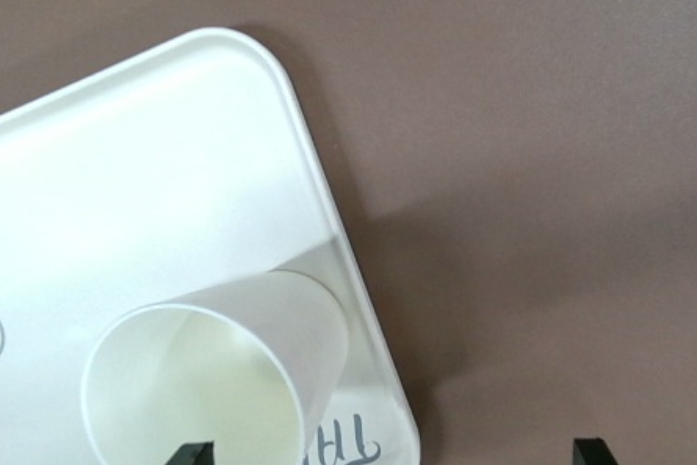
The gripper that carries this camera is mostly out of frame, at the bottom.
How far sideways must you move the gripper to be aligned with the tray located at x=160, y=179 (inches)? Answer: 4.3 inches left
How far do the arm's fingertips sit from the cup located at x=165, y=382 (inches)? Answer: approx. 4.4 inches
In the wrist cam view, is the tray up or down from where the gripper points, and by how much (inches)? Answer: 2.7 inches up
